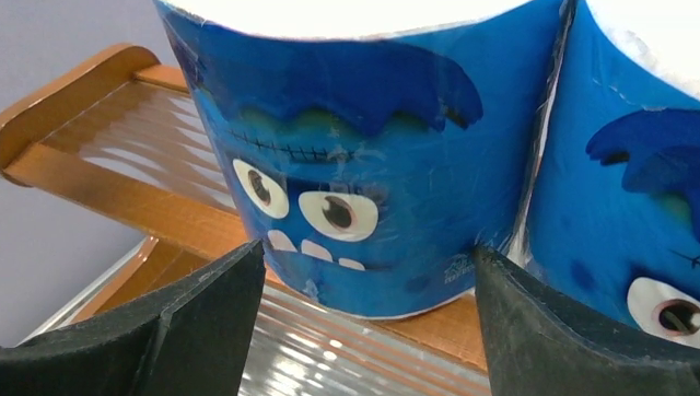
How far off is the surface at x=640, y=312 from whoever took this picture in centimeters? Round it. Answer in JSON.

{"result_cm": 10}

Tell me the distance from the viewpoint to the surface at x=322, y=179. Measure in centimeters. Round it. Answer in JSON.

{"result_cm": 12}

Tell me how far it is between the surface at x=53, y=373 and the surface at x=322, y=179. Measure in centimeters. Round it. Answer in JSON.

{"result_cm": 7}

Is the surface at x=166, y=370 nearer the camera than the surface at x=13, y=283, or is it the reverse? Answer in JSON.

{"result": "surface at x=166, y=370"}

